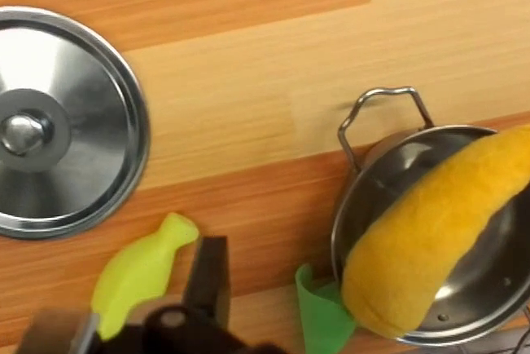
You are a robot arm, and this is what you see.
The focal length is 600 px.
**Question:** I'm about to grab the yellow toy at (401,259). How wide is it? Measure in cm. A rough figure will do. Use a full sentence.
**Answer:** Width-wise, the yellow toy at (401,259) comes in at 4 cm.

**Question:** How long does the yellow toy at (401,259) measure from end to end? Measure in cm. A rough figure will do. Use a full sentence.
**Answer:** The real-world length of the yellow toy at (401,259) comes to approximately 11 cm.

